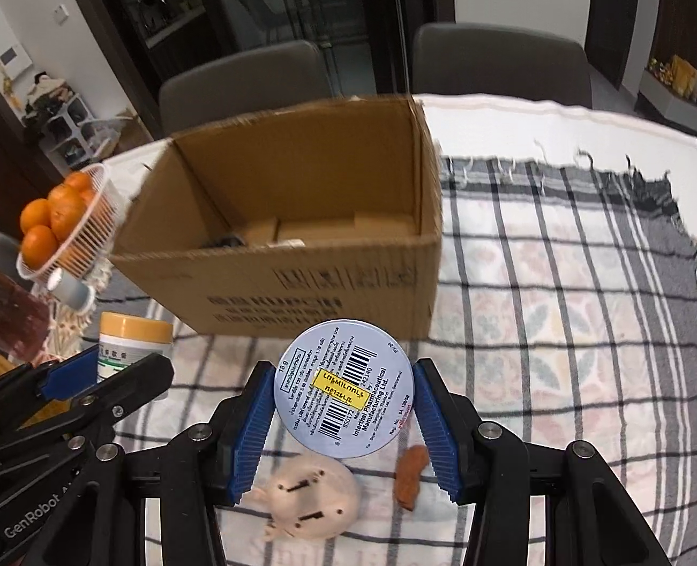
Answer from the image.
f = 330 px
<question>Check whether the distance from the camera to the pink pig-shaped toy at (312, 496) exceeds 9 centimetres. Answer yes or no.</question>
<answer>Yes</answer>
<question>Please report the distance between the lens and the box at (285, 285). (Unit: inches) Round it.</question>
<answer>About 8 inches</answer>
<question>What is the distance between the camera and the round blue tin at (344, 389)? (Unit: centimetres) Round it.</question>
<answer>About 11 centimetres</answer>
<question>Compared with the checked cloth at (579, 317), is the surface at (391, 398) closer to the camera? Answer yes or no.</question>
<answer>Yes</answer>
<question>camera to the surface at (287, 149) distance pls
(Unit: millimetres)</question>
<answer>About 282 millimetres</answer>
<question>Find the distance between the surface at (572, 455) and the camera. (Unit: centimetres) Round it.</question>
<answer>About 6 centimetres</answer>
